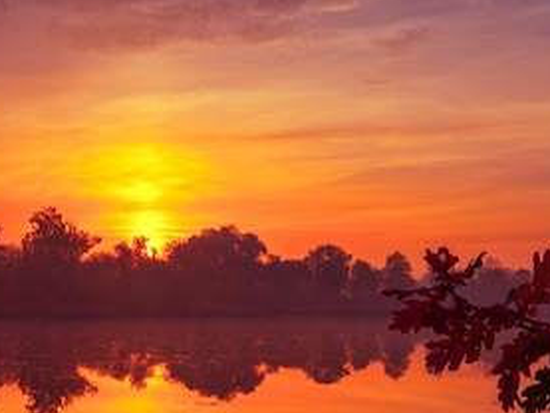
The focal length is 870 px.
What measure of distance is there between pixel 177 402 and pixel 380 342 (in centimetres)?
4383

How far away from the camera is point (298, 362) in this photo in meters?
50.0

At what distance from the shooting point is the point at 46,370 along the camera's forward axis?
40.4 m

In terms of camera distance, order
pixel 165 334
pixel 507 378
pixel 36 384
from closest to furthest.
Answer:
1. pixel 507 378
2. pixel 36 384
3. pixel 165 334

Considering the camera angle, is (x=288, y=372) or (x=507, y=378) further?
(x=288, y=372)

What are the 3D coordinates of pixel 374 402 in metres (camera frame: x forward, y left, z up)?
(33.52, -3.81, -7.56)

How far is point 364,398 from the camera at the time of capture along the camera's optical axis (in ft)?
114

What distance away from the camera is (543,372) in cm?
330

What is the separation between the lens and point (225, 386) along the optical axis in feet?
122

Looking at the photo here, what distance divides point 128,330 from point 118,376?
36.2m

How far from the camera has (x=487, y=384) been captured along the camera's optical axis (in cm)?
4052

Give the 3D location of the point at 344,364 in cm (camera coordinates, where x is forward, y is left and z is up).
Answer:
(5013, -398, -913)

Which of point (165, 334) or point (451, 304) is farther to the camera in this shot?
point (165, 334)

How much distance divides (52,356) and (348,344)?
27131mm

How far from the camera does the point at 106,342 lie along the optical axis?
60407mm

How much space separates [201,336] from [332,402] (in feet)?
124

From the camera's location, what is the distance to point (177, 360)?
48.6m

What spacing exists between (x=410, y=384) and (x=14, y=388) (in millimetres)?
17926

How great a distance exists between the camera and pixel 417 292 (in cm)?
381

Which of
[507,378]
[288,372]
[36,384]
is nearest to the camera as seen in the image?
[507,378]

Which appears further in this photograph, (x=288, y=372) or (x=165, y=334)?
(x=165, y=334)

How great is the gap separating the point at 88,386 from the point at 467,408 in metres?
15.0

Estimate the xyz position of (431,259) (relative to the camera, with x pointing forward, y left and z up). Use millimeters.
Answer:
(3754, -661, -228)
